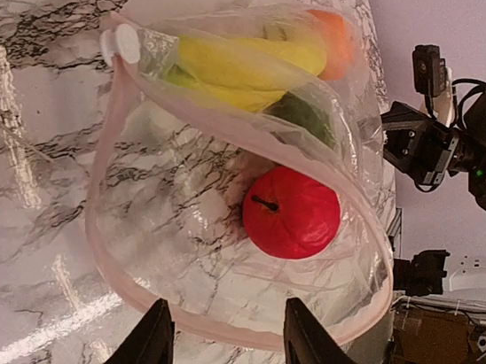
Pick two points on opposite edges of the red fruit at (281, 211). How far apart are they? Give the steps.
Physical size ~ 7.5 cm
Edge pixels: (247, 194), (333, 238)
Apparent size = sqrt((333 - 247)**2 + (238 - 194)**2) = 97 px
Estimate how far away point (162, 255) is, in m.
0.19
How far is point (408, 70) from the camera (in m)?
0.57
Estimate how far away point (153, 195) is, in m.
0.19
